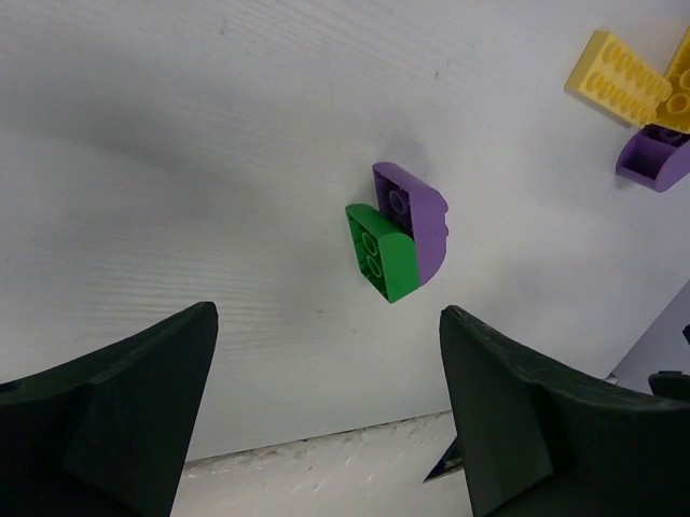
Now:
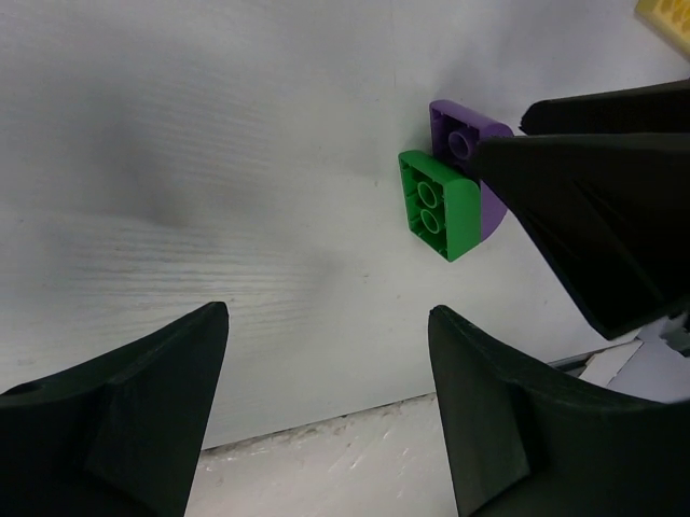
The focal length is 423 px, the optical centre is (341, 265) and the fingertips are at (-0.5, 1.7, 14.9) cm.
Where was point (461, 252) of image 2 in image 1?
[402, 295]
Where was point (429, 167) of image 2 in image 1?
[371, 220]
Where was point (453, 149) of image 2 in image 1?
[393, 205]
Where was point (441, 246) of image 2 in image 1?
[383, 289]
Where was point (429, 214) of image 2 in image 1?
[372, 261]
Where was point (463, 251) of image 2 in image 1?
[403, 294]
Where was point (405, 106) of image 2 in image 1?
[348, 165]
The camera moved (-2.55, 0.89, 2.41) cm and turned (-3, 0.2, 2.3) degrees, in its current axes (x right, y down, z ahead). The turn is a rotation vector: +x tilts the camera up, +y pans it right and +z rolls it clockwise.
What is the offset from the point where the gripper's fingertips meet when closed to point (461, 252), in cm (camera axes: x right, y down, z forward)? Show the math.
Same point in image 1: (402, 295)
Lens distortion: small
Corrected for the turn = (402, 295) rotated by (3, -0.2, -2.3) degrees = (401, 270)
Shift in x = 401 - 461 = -60 px
Pixels from centre = 401 - 341 = 60 px
Depth = (focal length · move right - pixels from centre · move ahead) / shift = (423 · (-2.55) - 60 · 2.41) / (-60) = (-1078.65 - 144.6) / (-60) = -1223.25 / (-60) = 20.4 cm
Right of the camera = (x - centre x) · depth / focal length = (461 - 341) · 20.4 / 423 = 5.8 cm
Down from the camera = (y - centre y) · depth / focal length = (252 - 265) · 20.4 / 423 = -0.6 cm
From the fingertips = (right, down, depth) - fingertips = (5.8, -0.6, 20.4) - (-0.5, 1.7, 14.9) = (6.3, -2.3, 5.5) cm
Between the fingers? no
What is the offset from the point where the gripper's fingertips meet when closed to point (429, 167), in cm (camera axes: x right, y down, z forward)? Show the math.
Same point in image 1: (371, 220)
Lens distortion: small
Corrected for the turn = (371, 220) rotated by (3, -0.2, -2.3) degrees = (367, 196)
Shift in x = 367 - 429 = -62 px
Pixels from centre = 367 - 341 = 26 px
Depth = (focal length · move right - pixels from centre · move ahead) / shift = (423 · (-2.55) - 26 · 2.41) / (-62) = (-1078.65 - 62.66) / (-62) = -1141.31 / (-62) = 18.4 cm
Right of the camera = (x - centre x) · depth / focal length = (429 - 341) · 18.4 / 423 = 3.8 cm
Down from the camera = (y - centre y) · depth / focal length = (167 - 265) · 18.4 / 423 = -4.3 cm
From the fingertips = (right, down, depth) - fingertips = (3.8, -4.3, 18.4) - (-0.5, 1.7, 14.9) = (4.3, -6.0, 3.5) cm
Between the fingers? no
